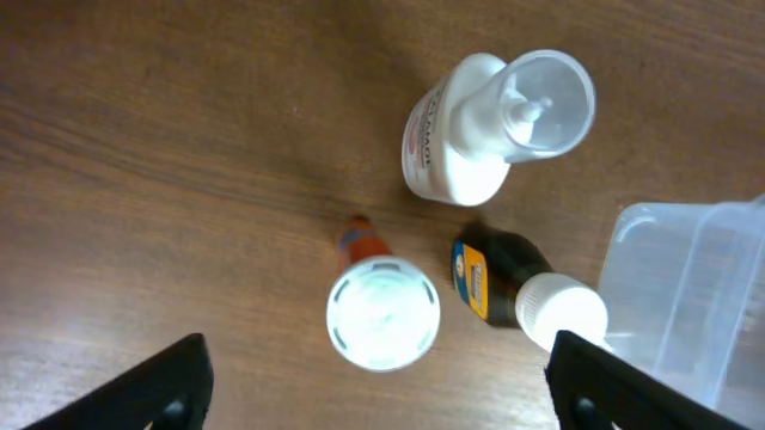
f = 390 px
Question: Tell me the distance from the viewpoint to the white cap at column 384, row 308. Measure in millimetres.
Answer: 116 mm.

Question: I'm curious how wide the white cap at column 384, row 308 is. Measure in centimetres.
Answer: 3.4 cm.

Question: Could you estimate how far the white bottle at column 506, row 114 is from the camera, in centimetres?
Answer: 10.7 cm.

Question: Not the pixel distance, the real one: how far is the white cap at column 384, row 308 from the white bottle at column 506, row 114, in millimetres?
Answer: 66 mm.

